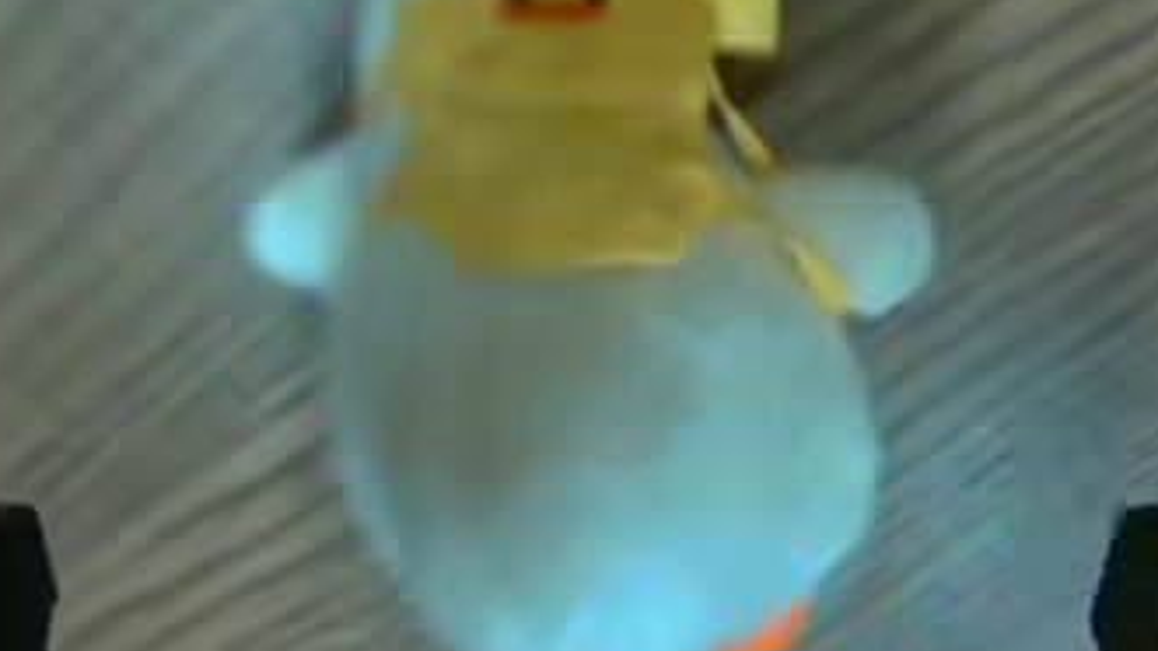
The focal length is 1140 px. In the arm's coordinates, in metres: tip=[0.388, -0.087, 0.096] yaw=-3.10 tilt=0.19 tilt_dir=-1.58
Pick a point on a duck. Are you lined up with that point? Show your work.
Duck: at (585, 281)
Going straight down, the gripper lands at: (554, 385)
Offset right in the image ≈ 0.003 m
Offset up in the image ≈ 0.010 m
Image right, in the arm's axes = (cos(yaw), sin(yaw)) = (cos(-3.10), sin(-3.10)) = (-0.999, -0.042)
Image up, in the arm's axes = (-sin(yaw), cos(yaw)) = (0.042, -0.999)
Move = offset right · image right + offset up · image up = 0.003 · (-0.999, -0.042) + 0.010 · (0.042, -0.999) = (-0.003, -0.010) m
Goal = tip + move = (0.388, -0.087) + (-0.003, -0.010) = (0.385, -0.097) m
Length of the move = √((-0.003)² + (-0.010)²) = 0.010 m
Lined up (within 0.02 m)? 0.010 < 0.02, so yes
